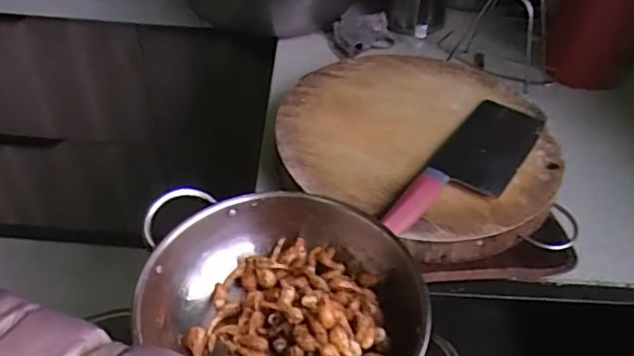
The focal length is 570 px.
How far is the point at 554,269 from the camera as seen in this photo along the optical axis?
627 mm

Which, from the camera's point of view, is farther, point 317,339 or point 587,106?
point 587,106

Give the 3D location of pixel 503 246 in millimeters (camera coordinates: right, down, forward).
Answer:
(206, 76, 628)

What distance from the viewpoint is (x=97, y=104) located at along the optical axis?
1.242 meters

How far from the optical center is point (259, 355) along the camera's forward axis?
485 millimetres

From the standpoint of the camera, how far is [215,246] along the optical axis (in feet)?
1.890

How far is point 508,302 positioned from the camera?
1.985ft

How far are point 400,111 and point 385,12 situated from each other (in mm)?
360

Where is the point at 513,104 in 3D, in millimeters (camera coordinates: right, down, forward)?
(279, -104, 809)

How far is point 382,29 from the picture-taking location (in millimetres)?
1016

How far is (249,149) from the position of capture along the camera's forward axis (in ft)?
4.197

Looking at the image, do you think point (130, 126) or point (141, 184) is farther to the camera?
point (141, 184)

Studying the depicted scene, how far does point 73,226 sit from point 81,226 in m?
0.022

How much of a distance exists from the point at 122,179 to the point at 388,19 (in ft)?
2.567

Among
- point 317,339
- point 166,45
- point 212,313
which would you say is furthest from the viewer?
point 166,45

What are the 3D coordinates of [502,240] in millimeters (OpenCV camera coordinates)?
(201, 67, 618)

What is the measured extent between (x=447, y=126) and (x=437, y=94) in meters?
0.069

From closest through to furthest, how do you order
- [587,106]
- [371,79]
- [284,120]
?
[284,120] < [371,79] < [587,106]

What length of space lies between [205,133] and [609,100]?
0.800m

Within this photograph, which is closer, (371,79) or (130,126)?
(371,79)

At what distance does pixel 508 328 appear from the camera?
0.630 metres

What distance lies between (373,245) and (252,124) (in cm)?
67.7

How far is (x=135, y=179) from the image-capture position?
144.0 cm
